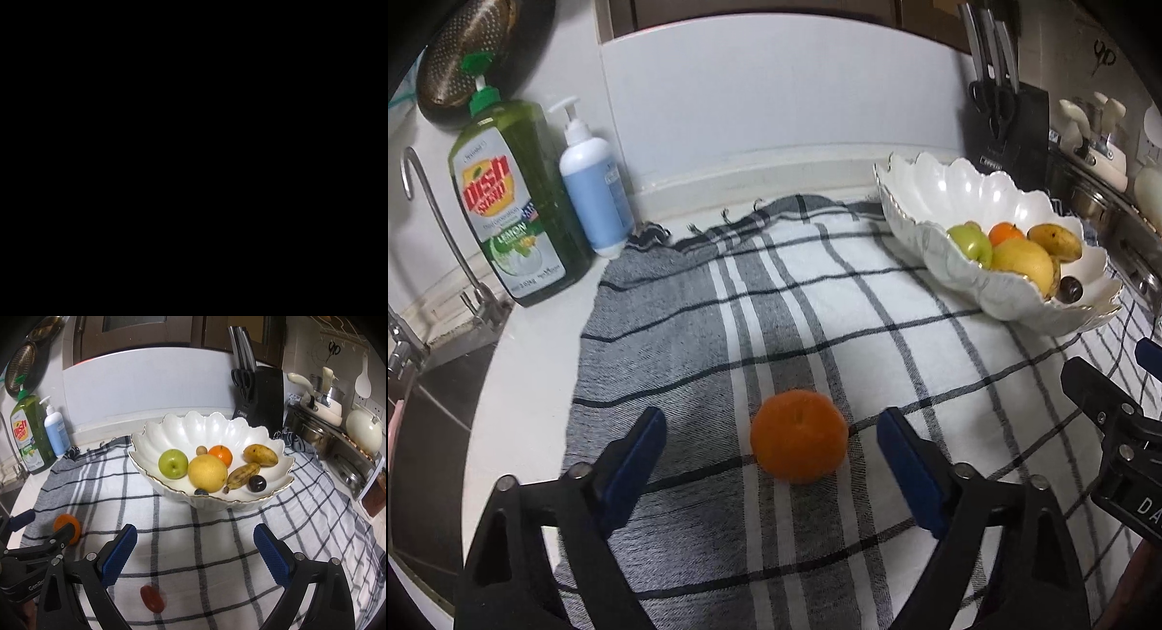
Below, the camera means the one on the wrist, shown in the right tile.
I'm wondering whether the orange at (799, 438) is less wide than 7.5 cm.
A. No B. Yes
B

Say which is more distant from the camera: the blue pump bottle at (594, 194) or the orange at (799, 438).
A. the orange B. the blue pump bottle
B

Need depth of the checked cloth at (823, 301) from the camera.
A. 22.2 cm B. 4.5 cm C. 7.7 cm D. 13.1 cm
A

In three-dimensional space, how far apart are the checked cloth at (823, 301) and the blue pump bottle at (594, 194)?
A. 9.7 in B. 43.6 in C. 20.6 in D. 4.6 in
A

